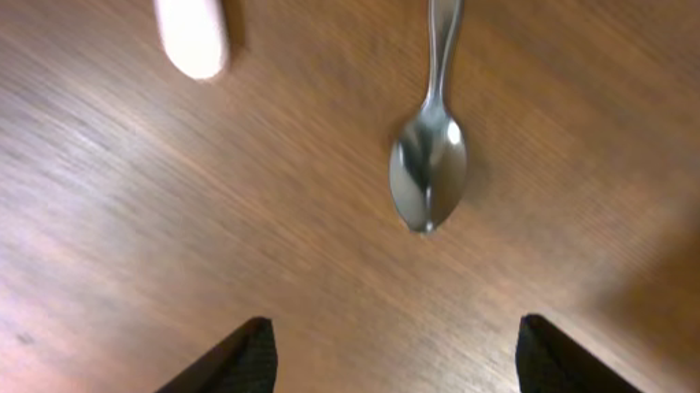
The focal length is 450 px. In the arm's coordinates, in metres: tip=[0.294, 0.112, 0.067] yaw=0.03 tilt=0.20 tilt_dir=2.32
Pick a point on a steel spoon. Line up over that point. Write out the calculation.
Steel spoon: at (428, 158)
Going straight down, the gripper lands at: (423, 218)
Error right in the picture ≈ 0.002 m
Error up in the picture ≈ 0.022 m
Picture right, in the arm's axes = (cos(yaw), sin(yaw)) = (cos(0.03), sin(0.03)) = (1.000, 0.030)
Picture up, in the arm's axes = (-sin(yaw), cos(yaw)) = (-0.030, 1.000)
Move = error right × picture right + error up × picture up = 0.002 × (1.000, 0.030) + 0.022 × (-0.030, 1.000) = (0.001, 0.022) m
Target = tip + move = (0.294, 0.112) + (0.001, 0.022) = (0.295, 0.134) m
Distance to move = √(0.001² + 0.022²) = 0.022 m
Lined up before the move (within 0.02 m)? 0.022 ≥ 0.02, so no
